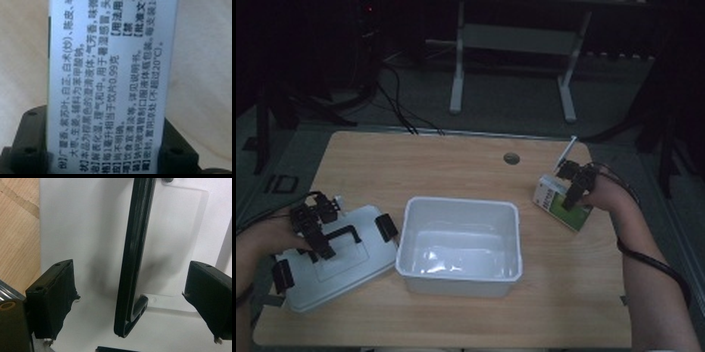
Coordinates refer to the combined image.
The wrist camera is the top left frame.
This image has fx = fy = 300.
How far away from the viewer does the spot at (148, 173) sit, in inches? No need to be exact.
About 3 inches.

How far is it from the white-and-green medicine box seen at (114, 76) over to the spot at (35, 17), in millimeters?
About 105 millimeters.

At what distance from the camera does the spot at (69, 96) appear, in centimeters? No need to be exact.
About 7 centimeters.

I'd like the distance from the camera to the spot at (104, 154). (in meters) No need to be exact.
About 0.07 meters.

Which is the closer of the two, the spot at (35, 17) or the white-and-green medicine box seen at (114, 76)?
The white-and-green medicine box seen at (114, 76).

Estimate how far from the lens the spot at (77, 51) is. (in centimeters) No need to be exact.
About 7 centimeters.

